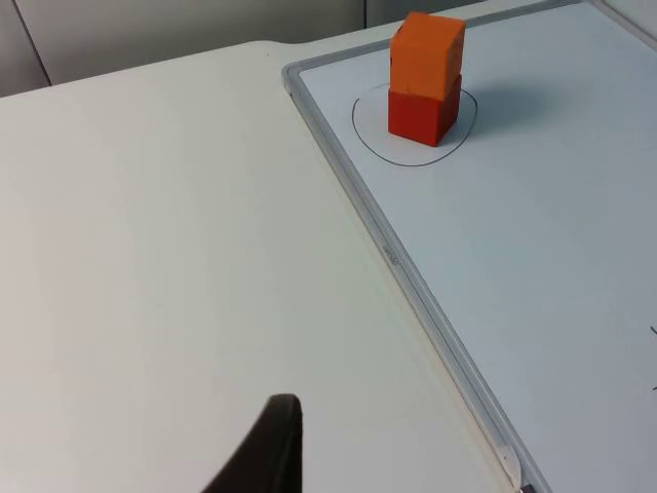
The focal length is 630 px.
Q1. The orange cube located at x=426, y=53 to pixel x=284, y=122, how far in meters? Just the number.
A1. 0.170

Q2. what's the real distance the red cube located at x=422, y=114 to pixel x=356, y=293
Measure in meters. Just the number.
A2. 0.186

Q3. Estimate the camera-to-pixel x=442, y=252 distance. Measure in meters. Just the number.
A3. 0.500

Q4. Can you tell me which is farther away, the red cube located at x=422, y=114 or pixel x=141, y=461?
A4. red cube located at x=422, y=114

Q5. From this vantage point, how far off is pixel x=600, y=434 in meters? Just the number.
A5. 0.396

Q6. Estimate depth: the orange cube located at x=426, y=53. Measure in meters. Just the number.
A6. 0.518

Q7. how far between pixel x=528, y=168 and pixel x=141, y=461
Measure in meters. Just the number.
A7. 0.391

